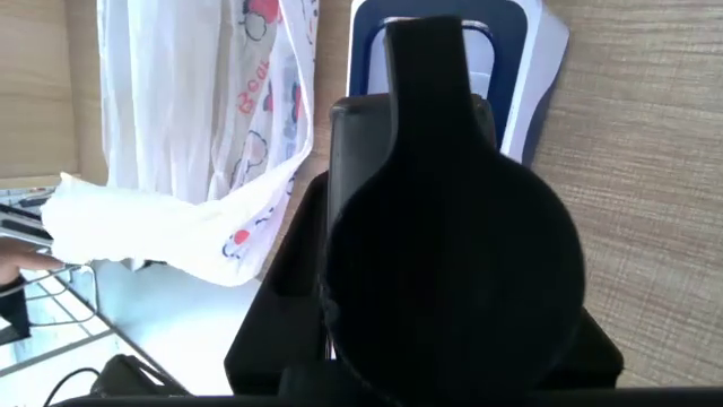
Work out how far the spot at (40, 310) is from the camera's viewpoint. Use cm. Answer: 261.9 cm
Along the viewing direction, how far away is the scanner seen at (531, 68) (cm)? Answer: 16.3 cm
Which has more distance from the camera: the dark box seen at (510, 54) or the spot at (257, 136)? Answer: The spot at (257, 136)
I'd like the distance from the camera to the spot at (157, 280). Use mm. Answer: 2081 mm
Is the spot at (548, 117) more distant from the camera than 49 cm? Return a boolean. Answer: False
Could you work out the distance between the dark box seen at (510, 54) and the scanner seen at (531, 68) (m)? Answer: 0.012 m
